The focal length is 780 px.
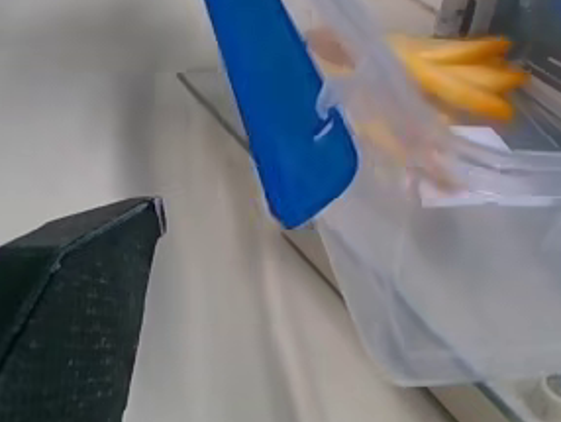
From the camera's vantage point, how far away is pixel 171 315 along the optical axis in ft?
0.774

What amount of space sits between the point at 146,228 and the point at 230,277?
0.155m

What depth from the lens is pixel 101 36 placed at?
0.372m

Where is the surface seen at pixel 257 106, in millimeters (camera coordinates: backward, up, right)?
(-202, 27, -5)

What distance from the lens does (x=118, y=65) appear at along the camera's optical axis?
35.2 cm

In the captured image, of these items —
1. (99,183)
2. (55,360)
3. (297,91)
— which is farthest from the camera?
(99,183)

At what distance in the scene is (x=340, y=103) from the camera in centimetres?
17.6

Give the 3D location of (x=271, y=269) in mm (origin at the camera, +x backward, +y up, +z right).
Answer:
(-258, -19, -2)

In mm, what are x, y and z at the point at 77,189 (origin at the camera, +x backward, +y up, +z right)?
(-278, 8, -69)

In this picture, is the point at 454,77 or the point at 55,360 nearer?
the point at 55,360

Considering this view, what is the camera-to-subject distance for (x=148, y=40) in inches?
14.80

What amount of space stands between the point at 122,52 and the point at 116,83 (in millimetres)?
31

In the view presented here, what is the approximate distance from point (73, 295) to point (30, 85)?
0.881ft

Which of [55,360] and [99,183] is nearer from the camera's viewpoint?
[55,360]

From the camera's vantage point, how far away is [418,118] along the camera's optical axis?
0.138 meters

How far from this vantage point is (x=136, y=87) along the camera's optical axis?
1.109 ft

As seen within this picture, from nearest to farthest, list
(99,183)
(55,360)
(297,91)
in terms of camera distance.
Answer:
1. (55,360)
2. (297,91)
3. (99,183)

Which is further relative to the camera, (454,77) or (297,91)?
(454,77)

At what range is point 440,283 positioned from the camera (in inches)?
6.35

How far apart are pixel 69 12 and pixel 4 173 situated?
0.443ft

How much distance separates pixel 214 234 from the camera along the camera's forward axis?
26.9 centimetres

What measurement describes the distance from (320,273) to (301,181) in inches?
3.40
